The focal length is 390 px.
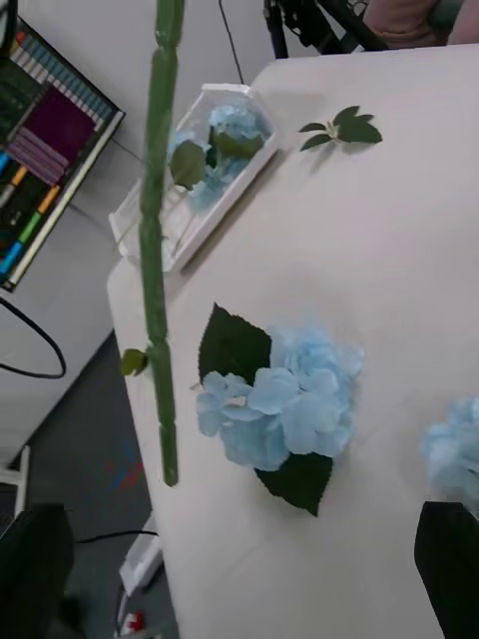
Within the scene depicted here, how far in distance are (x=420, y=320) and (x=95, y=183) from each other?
2.261m

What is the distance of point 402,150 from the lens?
0.499m

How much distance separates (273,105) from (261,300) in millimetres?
516

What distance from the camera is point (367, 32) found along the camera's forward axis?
104.8 cm

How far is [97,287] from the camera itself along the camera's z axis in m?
2.635

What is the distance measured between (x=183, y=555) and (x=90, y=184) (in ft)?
7.267

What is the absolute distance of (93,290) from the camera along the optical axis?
8.651ft

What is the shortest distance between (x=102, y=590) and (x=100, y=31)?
262.6 centimetres

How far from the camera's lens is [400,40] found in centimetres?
126.5

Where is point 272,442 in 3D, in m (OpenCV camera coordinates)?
(0.035, 0.110, 0.352)

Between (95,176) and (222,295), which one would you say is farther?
(95,176)

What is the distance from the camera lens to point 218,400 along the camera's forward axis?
1.196ft

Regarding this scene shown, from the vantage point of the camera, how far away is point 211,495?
0.465 meters

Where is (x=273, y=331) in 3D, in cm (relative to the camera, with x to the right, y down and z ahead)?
(3.7, 1.1, 37.3)

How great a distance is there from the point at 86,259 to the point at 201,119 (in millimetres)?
1855

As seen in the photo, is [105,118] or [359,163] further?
[105,118]

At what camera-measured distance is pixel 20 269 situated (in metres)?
1.850

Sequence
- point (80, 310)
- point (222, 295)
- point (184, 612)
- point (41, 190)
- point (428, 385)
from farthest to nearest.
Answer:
point (80, 310) → point (41, 190) → point (222, 295) → point (184, 612) → point (428, 385)

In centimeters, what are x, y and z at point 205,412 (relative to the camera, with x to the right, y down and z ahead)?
(-2.7, 8.6, 36.5)

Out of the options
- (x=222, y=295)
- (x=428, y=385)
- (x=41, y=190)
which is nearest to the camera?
(x=428, y=385)

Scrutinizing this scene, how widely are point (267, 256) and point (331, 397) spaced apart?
0.305 meters

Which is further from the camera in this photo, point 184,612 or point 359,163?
point 359,163

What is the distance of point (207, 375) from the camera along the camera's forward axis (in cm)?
38.0
